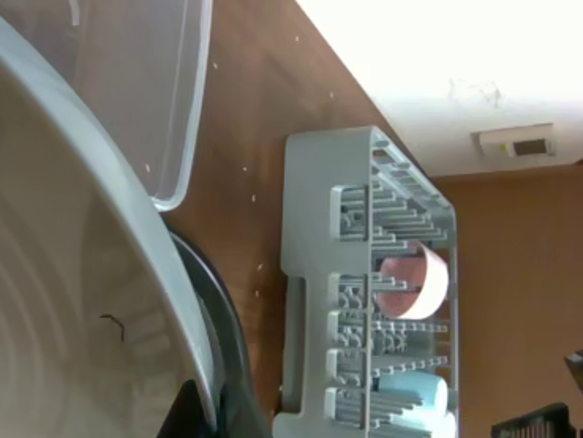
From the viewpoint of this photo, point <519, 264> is 44.7in away.
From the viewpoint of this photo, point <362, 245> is 21.8in away.
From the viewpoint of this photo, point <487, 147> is 42.7in away.
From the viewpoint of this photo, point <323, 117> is 28.1in away.
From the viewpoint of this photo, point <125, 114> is 11.8in away.
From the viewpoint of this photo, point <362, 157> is 22.6in away.
